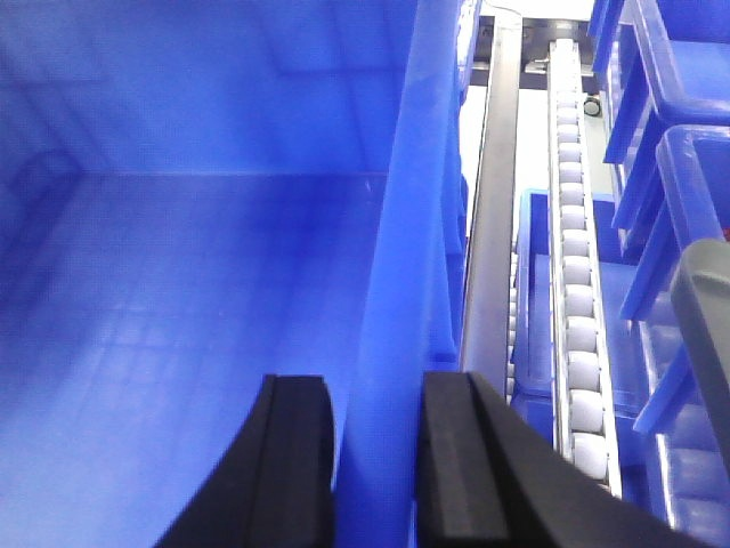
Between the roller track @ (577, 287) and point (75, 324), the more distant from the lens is the roller track @ (577, 287).
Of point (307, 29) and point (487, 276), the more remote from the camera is point (487, 276).
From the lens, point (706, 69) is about 65.1 cm away.
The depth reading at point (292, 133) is 35.4 cm.
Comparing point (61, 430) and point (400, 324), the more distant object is point (61, 430).
